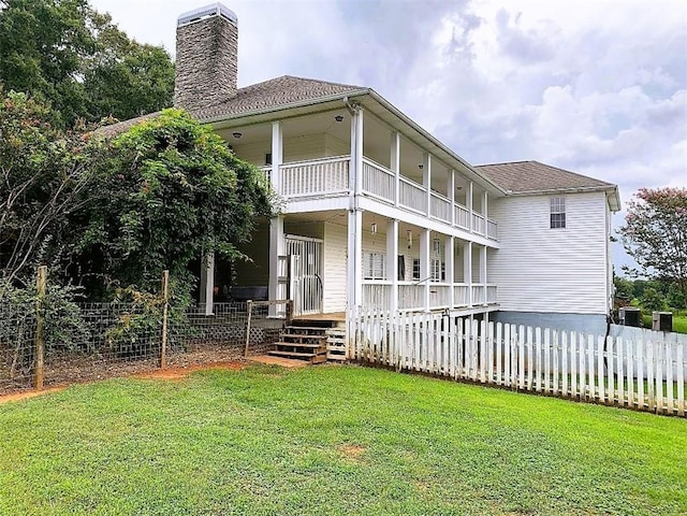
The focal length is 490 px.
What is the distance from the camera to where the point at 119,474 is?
13.1ft

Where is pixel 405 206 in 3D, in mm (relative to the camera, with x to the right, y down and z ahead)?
(1729, -1428, 13867)

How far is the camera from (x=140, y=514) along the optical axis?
3.38 meters

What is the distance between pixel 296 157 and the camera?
14.7 metres

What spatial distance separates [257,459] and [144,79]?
29252mm

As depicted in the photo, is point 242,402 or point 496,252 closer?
point 242,402

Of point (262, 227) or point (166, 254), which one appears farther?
point (262, 227)

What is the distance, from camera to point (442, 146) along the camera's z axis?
49.3ft

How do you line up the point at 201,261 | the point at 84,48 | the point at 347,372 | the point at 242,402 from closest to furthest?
the point at 242,402 → the point at 347,372 → the point at 201,261 → the point at 84,48

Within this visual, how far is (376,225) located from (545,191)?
948 centimetres

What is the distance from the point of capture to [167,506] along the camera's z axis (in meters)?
3.50

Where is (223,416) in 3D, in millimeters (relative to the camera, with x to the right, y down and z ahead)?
(-1404, 1857, 5805)

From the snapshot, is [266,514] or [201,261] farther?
[201,261]

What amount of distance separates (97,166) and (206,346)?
4.24m

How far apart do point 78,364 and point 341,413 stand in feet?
15.2

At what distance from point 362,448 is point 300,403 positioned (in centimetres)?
191

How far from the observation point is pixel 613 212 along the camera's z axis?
89.1 feet

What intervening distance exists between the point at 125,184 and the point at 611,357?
9706 millimetres

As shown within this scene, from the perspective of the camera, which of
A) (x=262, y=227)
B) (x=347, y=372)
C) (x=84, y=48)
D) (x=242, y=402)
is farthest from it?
(x=84, y=48)

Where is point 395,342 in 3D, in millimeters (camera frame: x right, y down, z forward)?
(1058, 1713, 10062)

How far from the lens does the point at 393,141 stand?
43.7 ft

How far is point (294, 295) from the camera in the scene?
12.4 m

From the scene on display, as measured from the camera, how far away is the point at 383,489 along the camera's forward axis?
12.7 feet
